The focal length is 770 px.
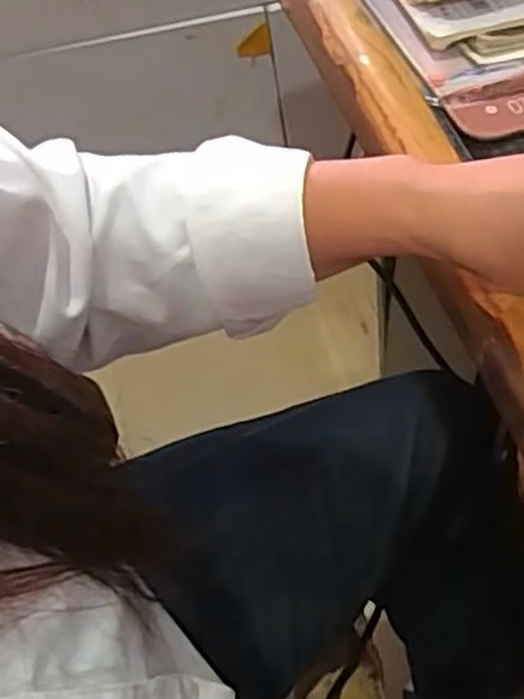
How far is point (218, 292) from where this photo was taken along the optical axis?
38.9cm

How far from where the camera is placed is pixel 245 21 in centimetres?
101.0

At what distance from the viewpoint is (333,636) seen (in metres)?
0.617

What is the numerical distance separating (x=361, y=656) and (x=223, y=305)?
1.248 ft

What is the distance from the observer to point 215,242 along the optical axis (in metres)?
0.373

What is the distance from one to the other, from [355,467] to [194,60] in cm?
66.6

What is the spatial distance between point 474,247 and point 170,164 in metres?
0.159

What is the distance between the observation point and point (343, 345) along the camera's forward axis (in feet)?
4.272

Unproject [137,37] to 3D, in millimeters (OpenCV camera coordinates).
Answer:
(-152, -400, 1001)

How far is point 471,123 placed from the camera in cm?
45.1

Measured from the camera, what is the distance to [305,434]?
0.632 metres

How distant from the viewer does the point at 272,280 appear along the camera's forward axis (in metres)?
0.380

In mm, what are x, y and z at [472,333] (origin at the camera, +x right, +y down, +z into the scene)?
(113, -9, 397)

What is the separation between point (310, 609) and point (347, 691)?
80mm

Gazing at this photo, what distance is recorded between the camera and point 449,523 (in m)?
0.678

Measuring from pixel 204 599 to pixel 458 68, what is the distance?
0.395 m

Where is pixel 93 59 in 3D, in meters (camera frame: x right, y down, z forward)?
(-0.212, -0.380, 1.034)
